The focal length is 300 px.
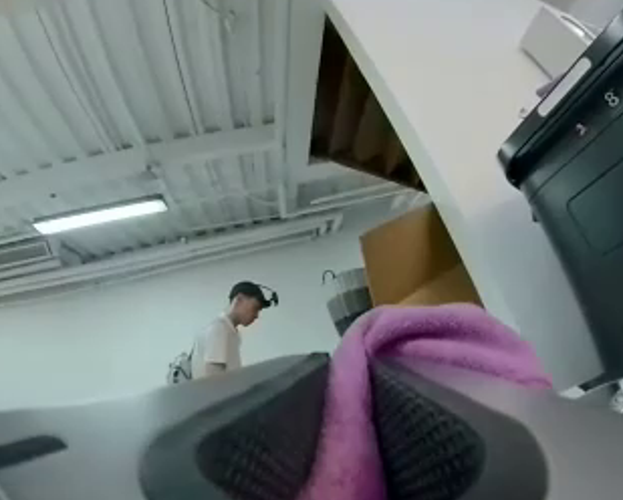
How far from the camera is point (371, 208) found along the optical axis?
4147 millimetres

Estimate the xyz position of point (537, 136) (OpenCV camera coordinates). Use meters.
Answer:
(0.431, -0.209, 0.460)

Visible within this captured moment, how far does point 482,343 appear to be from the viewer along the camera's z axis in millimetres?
106

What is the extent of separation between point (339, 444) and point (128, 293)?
400.8 cm

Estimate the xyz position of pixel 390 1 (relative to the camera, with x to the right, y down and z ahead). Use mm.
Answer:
(418, -1400, 1333)

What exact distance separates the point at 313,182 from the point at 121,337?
2.77 meters

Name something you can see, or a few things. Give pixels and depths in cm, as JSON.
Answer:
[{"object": "purple cloth", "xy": [349, 470], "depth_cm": 9.9}]

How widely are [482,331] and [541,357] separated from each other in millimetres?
760

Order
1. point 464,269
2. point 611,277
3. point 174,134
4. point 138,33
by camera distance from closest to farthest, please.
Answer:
point 611,277, point 464,269, point 138,33, point 174,134

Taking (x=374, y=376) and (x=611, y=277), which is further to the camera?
(x=611, y=277)

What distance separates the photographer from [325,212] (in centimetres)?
361.7

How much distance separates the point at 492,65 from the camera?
1.14m

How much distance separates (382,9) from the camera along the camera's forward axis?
1.27m

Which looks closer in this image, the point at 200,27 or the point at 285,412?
the point at 285,412

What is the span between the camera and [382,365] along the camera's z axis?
0.10 metres

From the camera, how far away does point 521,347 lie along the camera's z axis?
0.10 metres

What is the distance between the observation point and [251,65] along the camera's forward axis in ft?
6.24

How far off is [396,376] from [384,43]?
1.40 m
